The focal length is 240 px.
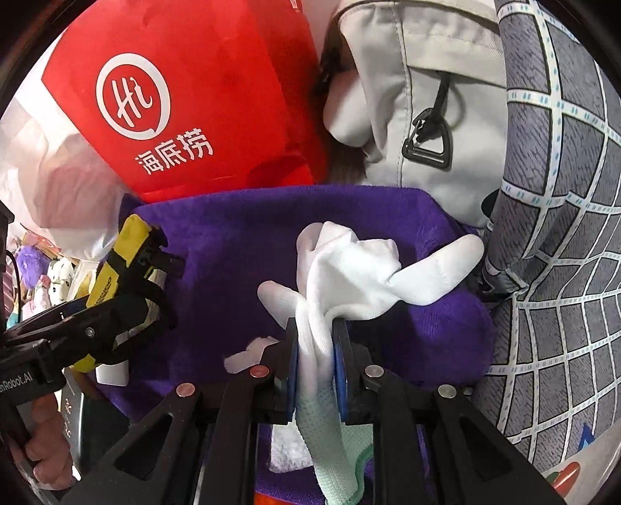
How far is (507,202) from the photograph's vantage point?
0.08m

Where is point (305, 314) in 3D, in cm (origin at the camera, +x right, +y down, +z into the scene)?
(-0.5, 2.3, 10.9)

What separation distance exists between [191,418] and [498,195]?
0.16m

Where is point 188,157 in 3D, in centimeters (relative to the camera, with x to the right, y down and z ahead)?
(-10.5, -8.8, 16.4)

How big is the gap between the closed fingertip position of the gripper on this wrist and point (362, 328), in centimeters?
2.9

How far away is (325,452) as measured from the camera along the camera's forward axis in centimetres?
8.6

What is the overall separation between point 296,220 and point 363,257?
0.297 ft

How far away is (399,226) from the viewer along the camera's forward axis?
6.09 inches

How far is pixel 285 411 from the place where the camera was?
0.06 meters

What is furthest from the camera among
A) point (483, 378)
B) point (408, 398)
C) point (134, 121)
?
point (134, 121)

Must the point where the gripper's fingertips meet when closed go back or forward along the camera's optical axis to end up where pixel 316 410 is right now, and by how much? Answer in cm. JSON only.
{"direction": "back", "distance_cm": 3.9}

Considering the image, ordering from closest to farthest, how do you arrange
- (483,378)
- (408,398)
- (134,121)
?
(408,398), (483,378), (134,121)

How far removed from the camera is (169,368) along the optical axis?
6.47 inches

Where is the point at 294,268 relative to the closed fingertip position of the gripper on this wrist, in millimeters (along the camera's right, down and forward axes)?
(-17, -33, 54)

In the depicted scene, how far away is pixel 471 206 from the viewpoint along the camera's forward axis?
0.14 meters

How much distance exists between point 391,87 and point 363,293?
0.13 metres

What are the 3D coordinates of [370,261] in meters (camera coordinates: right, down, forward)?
(0.026, -0.002, 0.113)

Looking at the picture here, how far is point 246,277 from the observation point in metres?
0.19

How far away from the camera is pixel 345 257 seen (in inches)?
4.52

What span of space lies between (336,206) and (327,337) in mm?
106

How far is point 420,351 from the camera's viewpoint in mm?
111

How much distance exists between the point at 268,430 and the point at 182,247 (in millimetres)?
190

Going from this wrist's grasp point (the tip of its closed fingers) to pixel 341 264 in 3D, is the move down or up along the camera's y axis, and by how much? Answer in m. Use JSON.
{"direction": "up", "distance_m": 0.037}

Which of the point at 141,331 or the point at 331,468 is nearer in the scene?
the point at 331,468

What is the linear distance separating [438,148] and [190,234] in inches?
9.10

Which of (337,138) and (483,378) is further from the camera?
(337,138)

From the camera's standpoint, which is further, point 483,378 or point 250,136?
point 250,136
